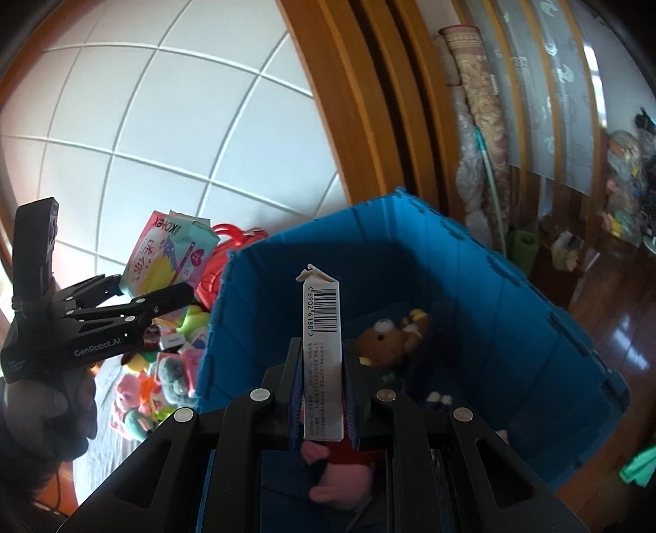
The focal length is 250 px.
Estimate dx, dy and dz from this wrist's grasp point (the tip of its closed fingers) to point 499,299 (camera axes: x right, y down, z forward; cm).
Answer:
(22.4, -1.2, 13.7)

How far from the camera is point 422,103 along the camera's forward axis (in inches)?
27.79

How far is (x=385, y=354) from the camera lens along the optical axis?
0.465 metres

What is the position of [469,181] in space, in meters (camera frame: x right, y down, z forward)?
(0.602, -0.410, 0.862)

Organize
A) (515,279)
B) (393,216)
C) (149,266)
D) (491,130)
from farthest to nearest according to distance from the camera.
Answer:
1. (491,130)
2. (393,216)
3. (515,279)
4. (149,266)

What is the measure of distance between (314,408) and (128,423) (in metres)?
0.742

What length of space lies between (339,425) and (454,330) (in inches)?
15.47

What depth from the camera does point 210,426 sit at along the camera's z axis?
0.062 m

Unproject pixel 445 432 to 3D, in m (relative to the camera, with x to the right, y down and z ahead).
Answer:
(0.036, 0.045, 0.059)

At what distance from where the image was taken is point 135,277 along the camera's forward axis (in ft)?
0.549

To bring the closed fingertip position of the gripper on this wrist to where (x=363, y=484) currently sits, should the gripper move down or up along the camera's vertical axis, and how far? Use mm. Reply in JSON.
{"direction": "down", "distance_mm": 269}

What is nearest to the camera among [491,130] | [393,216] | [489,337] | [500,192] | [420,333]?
[489,337]

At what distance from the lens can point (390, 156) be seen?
2.491 ft

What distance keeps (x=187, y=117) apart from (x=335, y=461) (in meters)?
1.017

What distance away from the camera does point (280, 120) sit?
0.743 m

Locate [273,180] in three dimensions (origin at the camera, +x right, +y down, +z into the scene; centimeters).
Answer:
(-18.0, -35.8, 84.9)

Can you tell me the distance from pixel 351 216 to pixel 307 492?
548 millimetres

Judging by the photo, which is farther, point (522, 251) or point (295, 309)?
point (522, 251)

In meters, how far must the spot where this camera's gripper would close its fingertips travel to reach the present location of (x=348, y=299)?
0.518

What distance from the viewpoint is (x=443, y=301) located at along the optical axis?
1.432 feet

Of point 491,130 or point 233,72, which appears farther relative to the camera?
point 491,130

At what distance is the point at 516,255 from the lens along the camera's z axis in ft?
3.231

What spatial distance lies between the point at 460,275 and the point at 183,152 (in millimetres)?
891

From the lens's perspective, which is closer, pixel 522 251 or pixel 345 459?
pixel 345 459

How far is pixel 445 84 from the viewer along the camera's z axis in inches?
25.44

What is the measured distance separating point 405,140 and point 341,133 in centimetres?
24.0

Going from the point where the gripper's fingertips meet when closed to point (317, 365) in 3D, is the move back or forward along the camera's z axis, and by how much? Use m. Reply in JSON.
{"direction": "back", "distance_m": 0.023}
